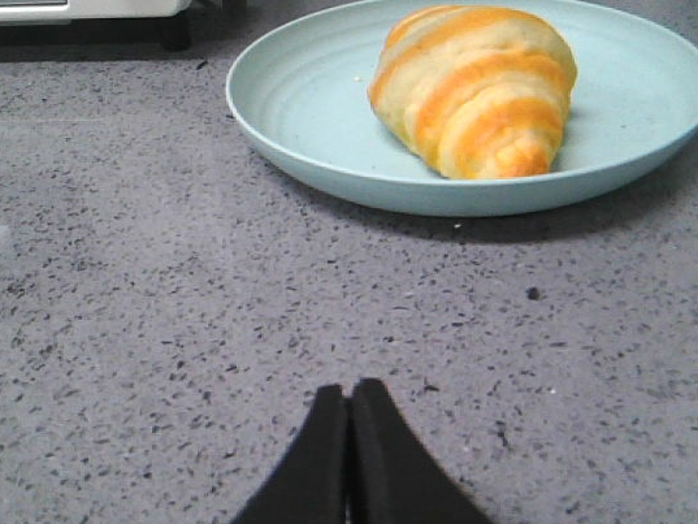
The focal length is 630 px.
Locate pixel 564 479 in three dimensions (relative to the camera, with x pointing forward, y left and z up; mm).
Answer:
(149, -50, -51)

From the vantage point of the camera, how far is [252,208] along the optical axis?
0.248m

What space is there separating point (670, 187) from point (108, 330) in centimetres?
20.7

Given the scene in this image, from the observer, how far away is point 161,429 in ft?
0.549

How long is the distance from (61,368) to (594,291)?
0.162 m

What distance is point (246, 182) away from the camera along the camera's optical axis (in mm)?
264

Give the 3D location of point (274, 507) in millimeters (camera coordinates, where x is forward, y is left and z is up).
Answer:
(75, 9, -29)

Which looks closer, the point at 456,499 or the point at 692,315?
the point at 456,499

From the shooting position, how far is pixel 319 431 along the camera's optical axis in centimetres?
9.4

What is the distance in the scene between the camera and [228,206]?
0.251 metres

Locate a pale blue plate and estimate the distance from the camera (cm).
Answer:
[312, 103], 31.3 cm

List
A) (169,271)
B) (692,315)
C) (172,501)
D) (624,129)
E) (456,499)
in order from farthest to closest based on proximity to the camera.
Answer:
1. (624,129)
2. (169,271)
3. (692,315)
4. (172,501)
5. (456,499)

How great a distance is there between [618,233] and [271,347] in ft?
0.416

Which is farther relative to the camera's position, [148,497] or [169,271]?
[169,271]

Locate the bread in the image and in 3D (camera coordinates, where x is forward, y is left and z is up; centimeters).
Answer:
[480,89], at (23.4, -4.8, 6.4)

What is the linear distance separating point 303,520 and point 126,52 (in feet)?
1.232

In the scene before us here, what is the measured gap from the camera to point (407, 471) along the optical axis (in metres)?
0.083

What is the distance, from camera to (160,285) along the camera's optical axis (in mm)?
214

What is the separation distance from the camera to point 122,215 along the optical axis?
249 mm
